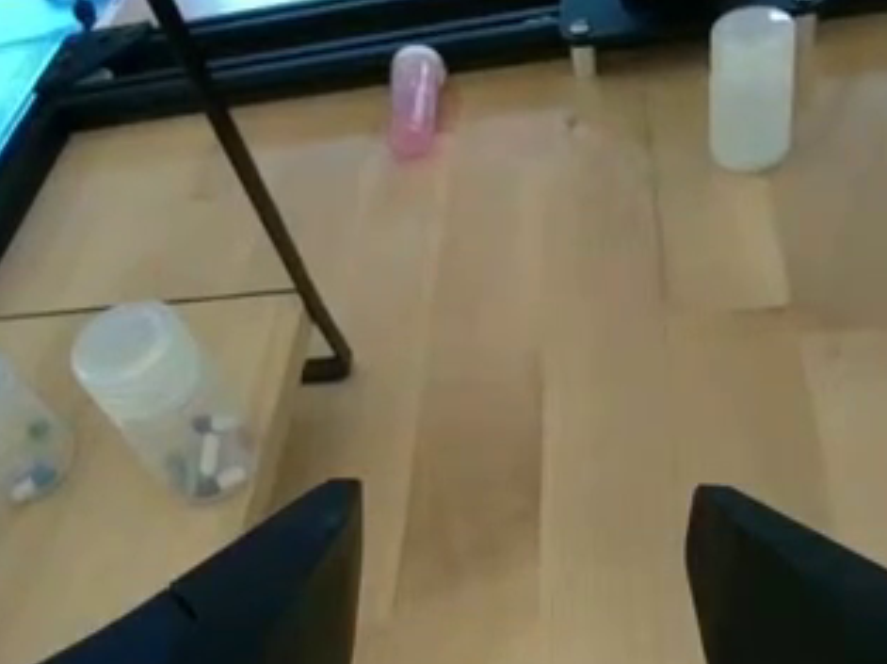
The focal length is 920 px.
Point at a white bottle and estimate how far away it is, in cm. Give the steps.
Position in the image: (755, 32)
Edge pixels: (752, 7), (752, 170)
Size in the image = 170 - 7 = 163 px
Physical size ~ 6.6 cm
Distance from the camera = focal length * physical size / size in the image = 920 * 6.6 / 163 = 37.3 cm
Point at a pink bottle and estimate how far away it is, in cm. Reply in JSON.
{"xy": [416, 74], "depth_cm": 46.7}
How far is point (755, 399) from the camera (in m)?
0.320
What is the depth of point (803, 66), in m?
0.431
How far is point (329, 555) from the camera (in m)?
0.083
